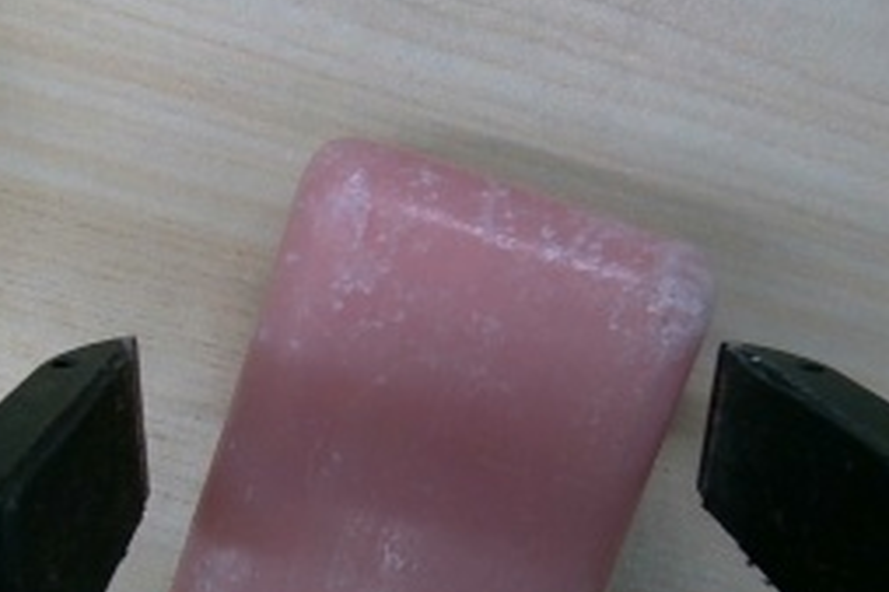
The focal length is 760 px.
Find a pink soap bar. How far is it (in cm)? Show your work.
Position in the image: (474, 352)
Edge pixels: (235, 405), (623, 535)
Apparent size = sqrt((623 - 235)^2 + (535 - 405)^2) = 409 px
True size: about 5.0 cm
Depth = focal length * true size / apparent size = 760 * 5.0 / 409 = 9.3 cm
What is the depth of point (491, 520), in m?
0.091
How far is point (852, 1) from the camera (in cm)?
10.8
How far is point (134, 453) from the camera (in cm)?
9.0
